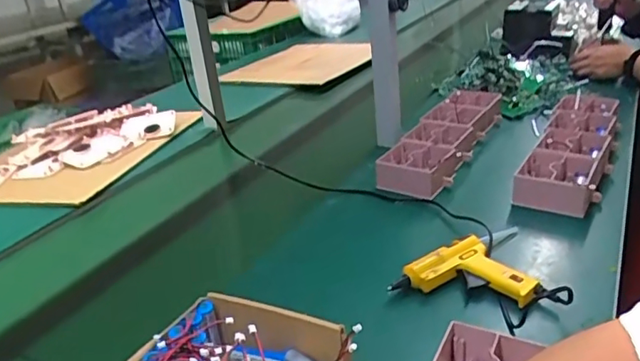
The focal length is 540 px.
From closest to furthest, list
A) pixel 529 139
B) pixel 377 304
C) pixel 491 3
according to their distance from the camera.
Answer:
pixel 377 304 < pixel 529 139 < pixel 491 3

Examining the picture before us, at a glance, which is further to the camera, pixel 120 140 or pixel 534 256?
pixel 120 140

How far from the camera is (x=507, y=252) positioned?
725 millimetres

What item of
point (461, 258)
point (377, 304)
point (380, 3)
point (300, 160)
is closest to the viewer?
point (461, 258)

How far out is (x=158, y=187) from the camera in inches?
42.81

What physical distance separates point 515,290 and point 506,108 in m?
0.60

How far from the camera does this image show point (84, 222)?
38.39 inches

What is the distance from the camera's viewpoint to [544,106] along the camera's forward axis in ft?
3.71

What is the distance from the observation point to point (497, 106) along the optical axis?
1.10 m

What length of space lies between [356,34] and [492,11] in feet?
1.94

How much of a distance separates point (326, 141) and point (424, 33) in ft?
3.59

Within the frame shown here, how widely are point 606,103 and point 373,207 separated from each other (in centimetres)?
49.4

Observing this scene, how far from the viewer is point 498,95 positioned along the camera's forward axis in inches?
44.82

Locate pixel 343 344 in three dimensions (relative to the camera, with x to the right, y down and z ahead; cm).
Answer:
(2.2, 15.5, 51.5)

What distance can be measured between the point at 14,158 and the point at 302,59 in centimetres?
89.5

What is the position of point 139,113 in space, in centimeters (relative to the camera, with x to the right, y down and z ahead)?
(-42.8, -15.9, 128.9)

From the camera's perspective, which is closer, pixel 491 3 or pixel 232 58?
pixel 232 58

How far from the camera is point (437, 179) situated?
86.9cm

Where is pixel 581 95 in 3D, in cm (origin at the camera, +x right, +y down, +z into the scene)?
(51.9, -16.8, 108.2)

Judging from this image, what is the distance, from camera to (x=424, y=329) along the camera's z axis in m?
0.64

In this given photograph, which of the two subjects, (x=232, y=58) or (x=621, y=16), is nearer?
(x=621, y=16)

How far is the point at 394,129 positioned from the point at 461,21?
1.27 meters

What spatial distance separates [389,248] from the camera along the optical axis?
854 mm
